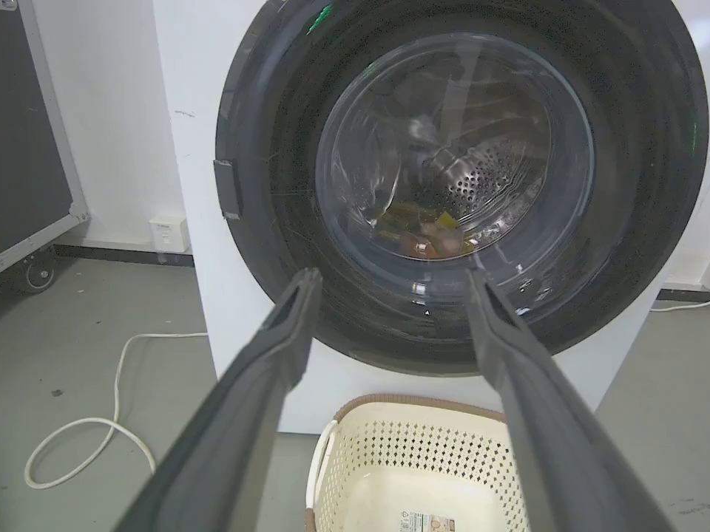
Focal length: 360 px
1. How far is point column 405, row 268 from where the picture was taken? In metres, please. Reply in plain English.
In this image, the depth of point column 405, row 268 is roughly 0.483 m.
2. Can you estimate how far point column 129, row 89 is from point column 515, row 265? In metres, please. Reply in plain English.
Point column 129, row 89 lies at a distance from point column 515, row 265 of about 0.987 m.
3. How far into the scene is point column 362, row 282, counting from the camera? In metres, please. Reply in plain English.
Seen from the camera, point column 362, row 282 lies at a depth of 0.465 m.
